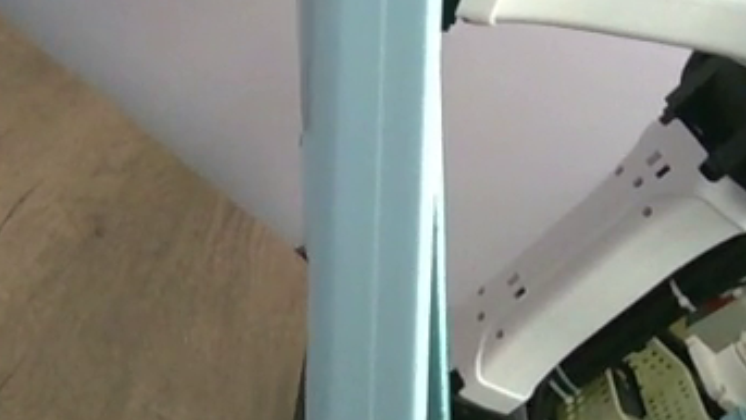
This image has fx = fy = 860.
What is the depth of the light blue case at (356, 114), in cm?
8.2
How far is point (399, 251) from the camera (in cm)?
8.3
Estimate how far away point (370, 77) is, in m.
0.082
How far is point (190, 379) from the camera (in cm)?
58.5
